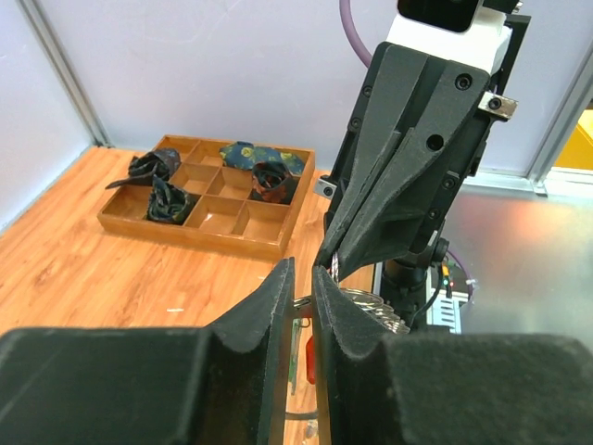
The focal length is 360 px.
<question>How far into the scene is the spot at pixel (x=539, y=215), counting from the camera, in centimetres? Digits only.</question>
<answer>67.2</answer>
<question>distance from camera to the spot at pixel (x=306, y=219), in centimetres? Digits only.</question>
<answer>68.6</answer>
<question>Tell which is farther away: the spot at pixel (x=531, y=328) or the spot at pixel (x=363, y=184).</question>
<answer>spot at pixel (x=531, y=328)</answer>
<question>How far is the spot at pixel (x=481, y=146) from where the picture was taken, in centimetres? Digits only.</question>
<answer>20.0</answer>
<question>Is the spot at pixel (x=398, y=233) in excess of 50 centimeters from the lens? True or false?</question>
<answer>False.</answer>
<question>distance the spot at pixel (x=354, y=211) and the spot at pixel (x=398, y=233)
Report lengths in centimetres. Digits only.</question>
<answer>5.5</answer>
